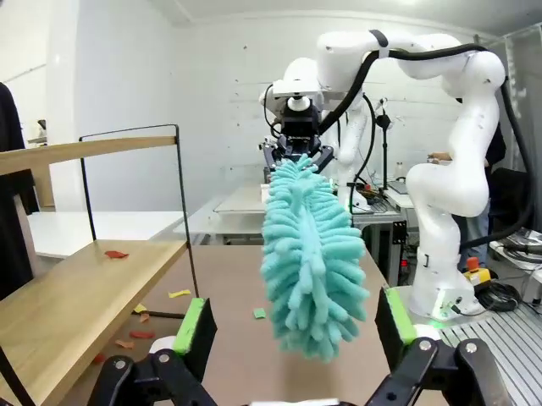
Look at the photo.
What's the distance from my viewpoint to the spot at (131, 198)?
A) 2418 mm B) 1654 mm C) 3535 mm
A
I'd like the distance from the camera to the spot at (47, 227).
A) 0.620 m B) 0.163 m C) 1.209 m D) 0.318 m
C
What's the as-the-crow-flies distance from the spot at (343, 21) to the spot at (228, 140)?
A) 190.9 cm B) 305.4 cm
A
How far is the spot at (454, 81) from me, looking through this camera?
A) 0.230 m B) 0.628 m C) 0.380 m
B
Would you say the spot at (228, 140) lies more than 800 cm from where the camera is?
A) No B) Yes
A
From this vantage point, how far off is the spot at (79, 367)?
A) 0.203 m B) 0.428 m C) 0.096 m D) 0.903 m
A
